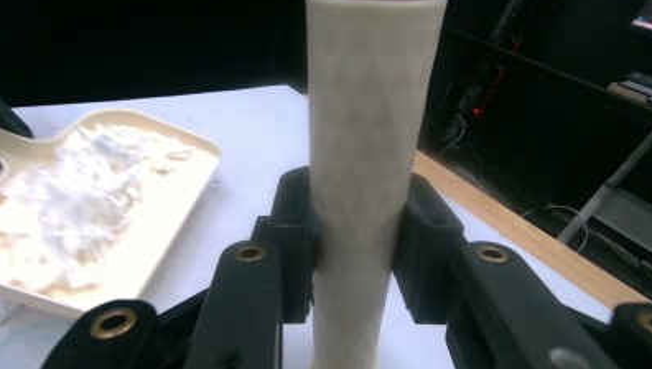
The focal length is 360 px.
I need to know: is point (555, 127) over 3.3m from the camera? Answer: no
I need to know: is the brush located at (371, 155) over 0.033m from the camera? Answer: yes
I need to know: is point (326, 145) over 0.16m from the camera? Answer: no
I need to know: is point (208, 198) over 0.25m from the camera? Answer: yes
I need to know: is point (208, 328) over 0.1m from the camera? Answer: no
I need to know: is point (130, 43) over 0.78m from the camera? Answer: yes
